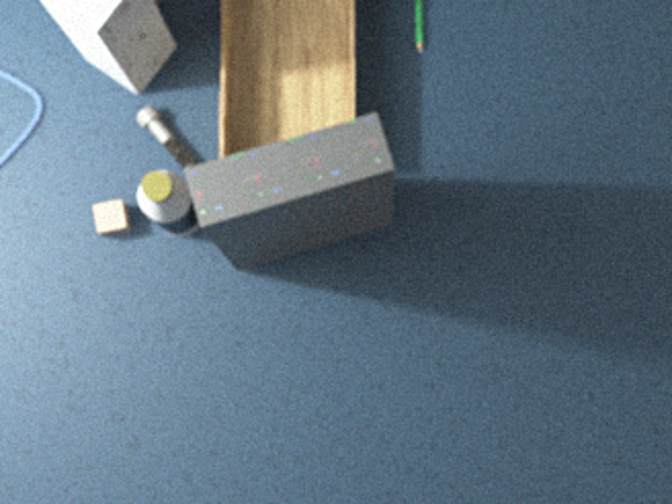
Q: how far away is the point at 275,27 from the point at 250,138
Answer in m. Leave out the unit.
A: 0.13
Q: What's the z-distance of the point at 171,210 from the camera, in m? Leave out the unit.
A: 1.30
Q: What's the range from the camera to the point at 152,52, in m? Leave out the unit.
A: 1.40
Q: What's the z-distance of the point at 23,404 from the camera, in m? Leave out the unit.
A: 1.40
